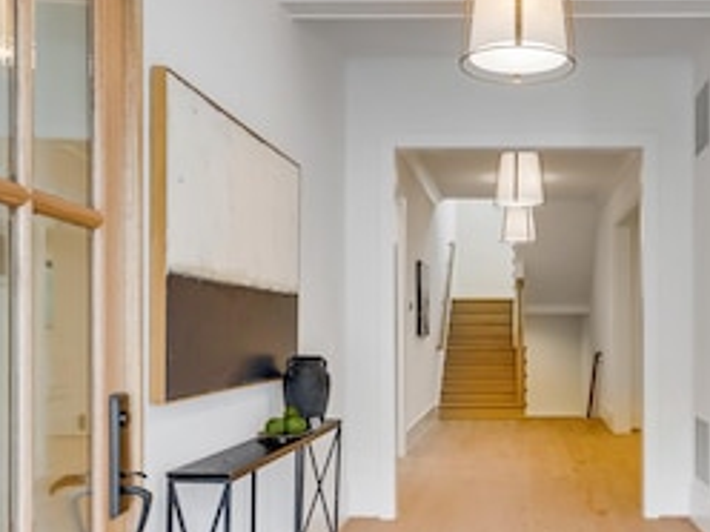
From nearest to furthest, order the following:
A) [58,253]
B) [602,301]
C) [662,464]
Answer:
[58,253] < [662,464] < [602,301]

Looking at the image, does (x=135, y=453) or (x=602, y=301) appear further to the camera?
(x=602, y=301)

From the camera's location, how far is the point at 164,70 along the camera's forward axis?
2786mm

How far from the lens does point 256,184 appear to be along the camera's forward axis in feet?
11.7

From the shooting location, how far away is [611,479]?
642 cm

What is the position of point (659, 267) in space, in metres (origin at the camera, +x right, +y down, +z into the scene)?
(1.75, 0.01, 5.05)

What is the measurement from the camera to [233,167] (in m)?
3.33

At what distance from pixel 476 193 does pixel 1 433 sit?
8.57 metres

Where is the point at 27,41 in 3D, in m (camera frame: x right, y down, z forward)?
(-0.55, -0.38, 1.76)

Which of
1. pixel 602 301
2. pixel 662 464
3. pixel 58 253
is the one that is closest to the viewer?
pixel 58 253

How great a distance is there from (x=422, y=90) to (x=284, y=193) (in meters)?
1.66

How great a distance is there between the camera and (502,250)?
13024 millimetres

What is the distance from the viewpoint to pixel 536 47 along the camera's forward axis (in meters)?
3.11

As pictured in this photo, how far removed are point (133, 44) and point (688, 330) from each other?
148 inches

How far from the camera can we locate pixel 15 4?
5.74ft

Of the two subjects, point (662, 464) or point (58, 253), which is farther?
point (662, 464)

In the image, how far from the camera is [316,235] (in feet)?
15.6

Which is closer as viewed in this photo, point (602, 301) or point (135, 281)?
point (135, 281)

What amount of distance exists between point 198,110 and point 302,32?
1.62 metres

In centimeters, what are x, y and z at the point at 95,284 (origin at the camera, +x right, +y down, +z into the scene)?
(-51, 4, 199)

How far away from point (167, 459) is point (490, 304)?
403 inches

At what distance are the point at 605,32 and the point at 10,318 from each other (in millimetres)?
3670

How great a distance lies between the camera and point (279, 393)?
3950mm
